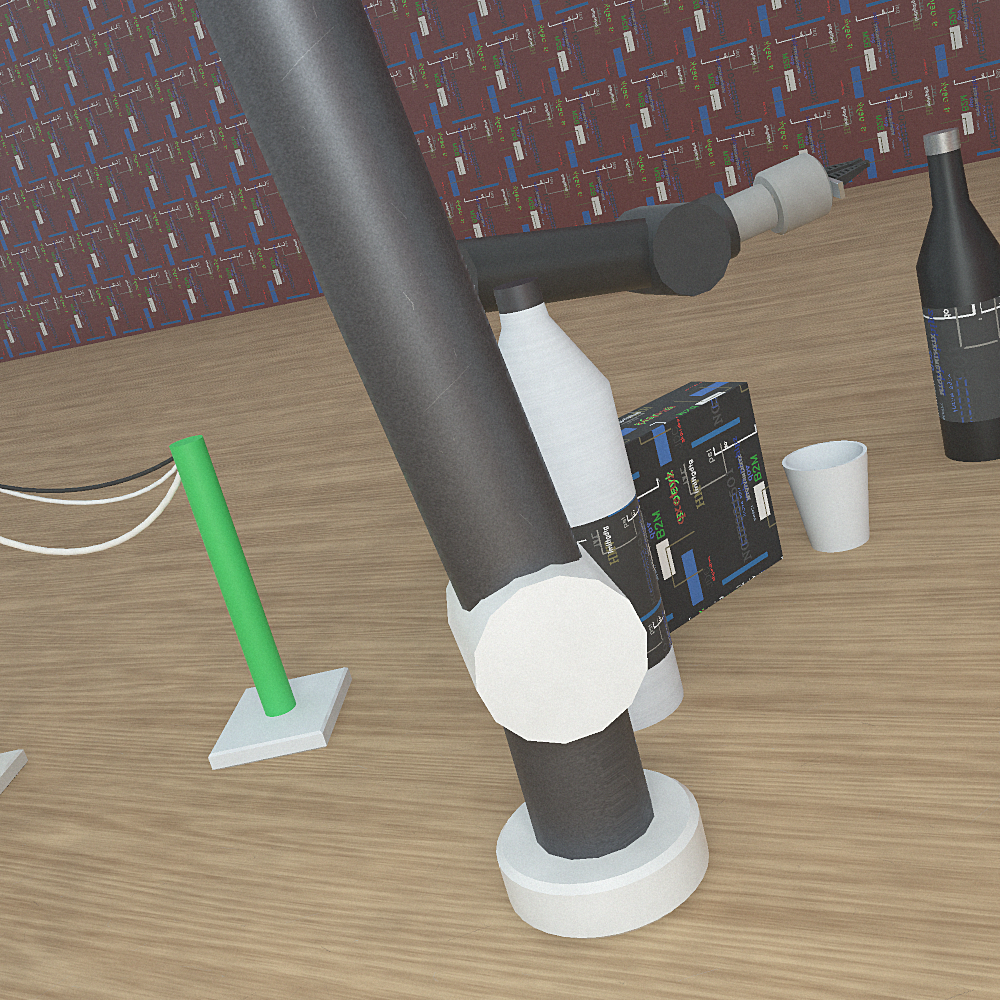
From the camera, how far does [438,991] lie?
0.624 m

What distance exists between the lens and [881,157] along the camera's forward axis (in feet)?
10.404

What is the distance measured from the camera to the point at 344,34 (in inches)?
20.31

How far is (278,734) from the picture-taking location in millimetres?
928

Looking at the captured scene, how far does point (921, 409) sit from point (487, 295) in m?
0.511

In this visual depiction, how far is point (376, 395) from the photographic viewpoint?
1.876 ft

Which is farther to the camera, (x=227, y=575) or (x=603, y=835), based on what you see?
(x=227, y=575)

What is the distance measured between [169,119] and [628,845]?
406.0 centimetres

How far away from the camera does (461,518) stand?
22.85 inches

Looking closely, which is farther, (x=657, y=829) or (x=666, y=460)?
(x=666, y=460)

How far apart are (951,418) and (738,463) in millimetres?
273

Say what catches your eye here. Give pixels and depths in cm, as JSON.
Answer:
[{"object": "bottle", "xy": [961, 307], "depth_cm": 107.7}]

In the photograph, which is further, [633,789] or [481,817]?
[481,817]

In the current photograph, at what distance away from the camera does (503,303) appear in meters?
0.765

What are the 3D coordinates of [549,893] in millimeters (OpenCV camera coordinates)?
(26, 206, 625)

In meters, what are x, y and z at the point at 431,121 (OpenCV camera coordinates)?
(-0.214, -1.183, 3.735)

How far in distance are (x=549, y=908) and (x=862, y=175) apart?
2956mm

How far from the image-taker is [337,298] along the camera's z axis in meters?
0.555
